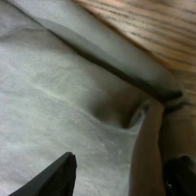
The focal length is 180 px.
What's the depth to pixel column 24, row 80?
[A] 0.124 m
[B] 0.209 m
A
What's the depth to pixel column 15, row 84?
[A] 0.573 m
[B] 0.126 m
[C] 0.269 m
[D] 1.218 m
B
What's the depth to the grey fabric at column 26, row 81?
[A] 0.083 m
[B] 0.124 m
B
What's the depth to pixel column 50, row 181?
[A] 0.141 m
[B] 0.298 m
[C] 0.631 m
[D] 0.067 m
D
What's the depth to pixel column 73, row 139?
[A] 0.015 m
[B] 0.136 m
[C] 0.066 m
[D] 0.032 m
B
